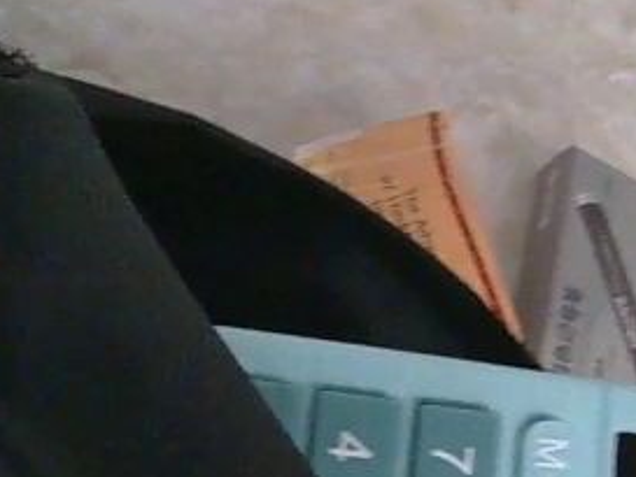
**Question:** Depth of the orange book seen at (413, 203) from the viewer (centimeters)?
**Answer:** around 37.7 cm

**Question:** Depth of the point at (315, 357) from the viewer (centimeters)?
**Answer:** around 15.3 cm

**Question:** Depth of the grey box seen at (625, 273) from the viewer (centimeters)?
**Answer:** around 39.2 cm

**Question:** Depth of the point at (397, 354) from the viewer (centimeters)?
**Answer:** around 15.5 cm

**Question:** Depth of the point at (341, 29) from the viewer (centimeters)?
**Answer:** around 43.1 cm

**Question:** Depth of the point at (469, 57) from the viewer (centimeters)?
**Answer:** around 45.6 cm

